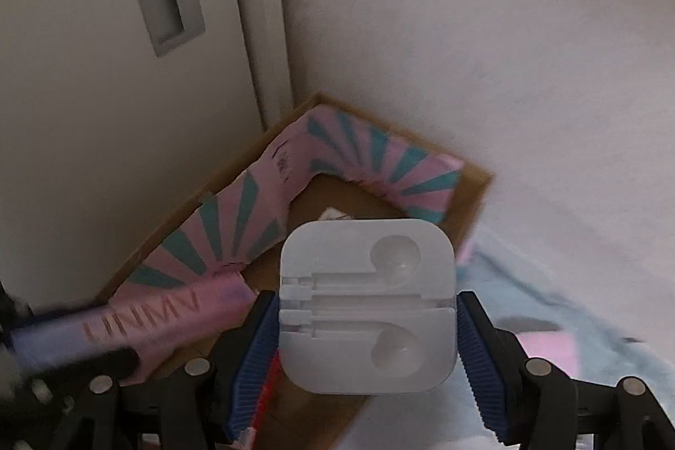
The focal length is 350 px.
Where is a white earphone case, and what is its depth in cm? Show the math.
Location: (369, 308)
Edges: (280, 309), (455, 306)
Apparent span = √((455 − 280)² + (309 − 306)²) = 175 px
Physical span ≈ 5.2 cm
Distance = focal length × physical span / apparent span = 350 × 5.2 / 175 = 10.4 cm
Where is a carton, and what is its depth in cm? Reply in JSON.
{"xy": [151, 322], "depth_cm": 13.7}
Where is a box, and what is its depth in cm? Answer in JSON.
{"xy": [298, 441], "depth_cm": 23.2}
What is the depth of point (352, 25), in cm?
25.5
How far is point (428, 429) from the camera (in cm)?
25.1
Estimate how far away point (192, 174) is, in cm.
33.4
